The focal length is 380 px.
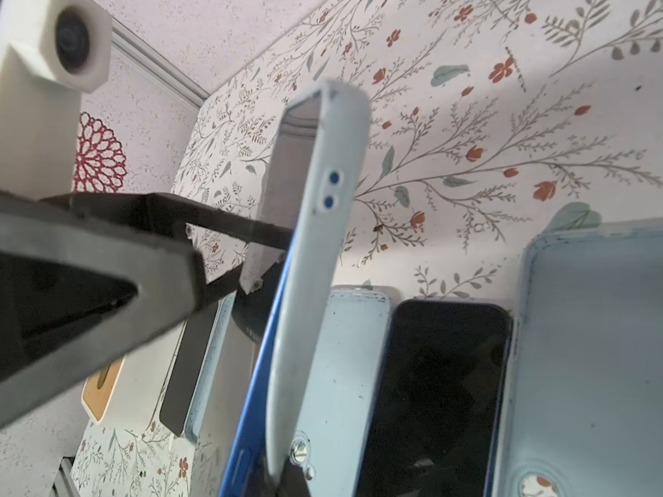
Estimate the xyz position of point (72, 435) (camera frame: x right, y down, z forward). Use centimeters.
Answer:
(-49.0, 33.0, 62.3)

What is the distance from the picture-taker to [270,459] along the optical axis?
8.7 centimetres

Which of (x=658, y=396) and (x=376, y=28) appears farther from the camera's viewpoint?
(x=376, y=28)

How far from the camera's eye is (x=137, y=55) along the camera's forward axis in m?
0.745

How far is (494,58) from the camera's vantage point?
0.996 ft

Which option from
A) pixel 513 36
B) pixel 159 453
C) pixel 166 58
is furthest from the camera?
pixel 166 58

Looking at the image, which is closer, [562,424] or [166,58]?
[562,424]

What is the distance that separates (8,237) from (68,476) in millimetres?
712

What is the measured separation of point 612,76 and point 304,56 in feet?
1.227

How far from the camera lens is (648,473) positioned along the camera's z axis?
163 millimetres

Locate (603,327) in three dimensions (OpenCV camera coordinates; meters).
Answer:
(0.124, 0.035, 0.193)

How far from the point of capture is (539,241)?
22.7 centimetres

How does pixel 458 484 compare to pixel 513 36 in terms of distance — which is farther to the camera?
pixel 513 36

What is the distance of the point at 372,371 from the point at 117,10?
0.787 metres

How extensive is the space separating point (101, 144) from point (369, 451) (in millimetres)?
743

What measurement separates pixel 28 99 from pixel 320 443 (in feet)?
0.818

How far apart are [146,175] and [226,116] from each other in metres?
0.246

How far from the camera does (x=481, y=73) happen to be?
1.005 feet

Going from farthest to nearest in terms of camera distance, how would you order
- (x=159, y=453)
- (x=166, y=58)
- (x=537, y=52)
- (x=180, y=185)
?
1. (x=166, y=58)
2. (x=180, y=185)
3. (x=159, y=453)
4. (x=537, y=52)

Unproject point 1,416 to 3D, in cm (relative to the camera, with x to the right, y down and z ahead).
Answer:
(-8.2, 3.9, 8.0)

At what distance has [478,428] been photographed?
203mm

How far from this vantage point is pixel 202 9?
64.9 centimetres

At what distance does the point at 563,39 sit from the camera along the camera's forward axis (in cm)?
27.2
